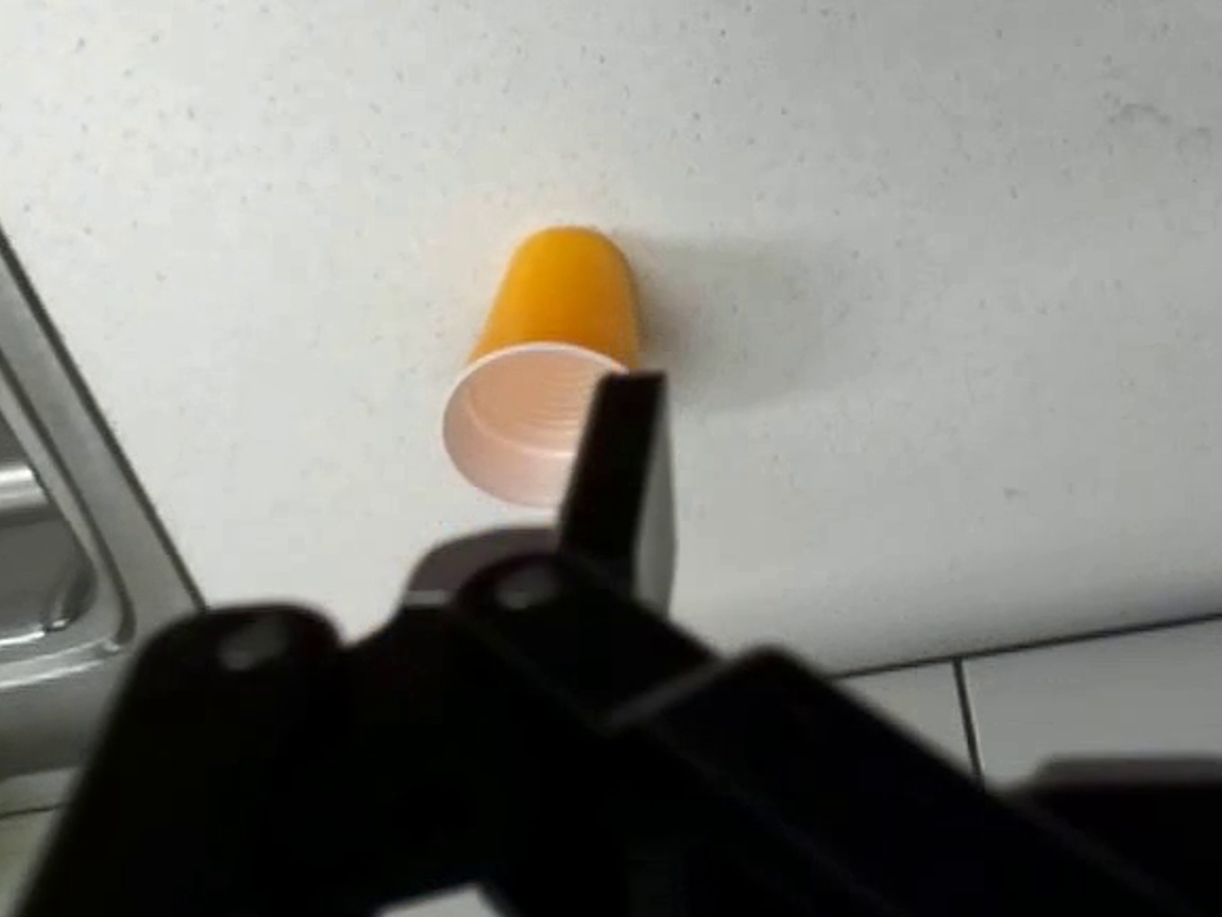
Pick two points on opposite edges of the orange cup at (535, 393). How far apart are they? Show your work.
Actual size ≈ 12.9 cm
Edge pixels: (490, 494), (606, 238)
Size in the image = √((606 − 490)² + (494 − 238)²) = 281 px
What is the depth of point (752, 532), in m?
0.83
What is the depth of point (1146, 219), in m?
0.74
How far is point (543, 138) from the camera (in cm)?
69.8
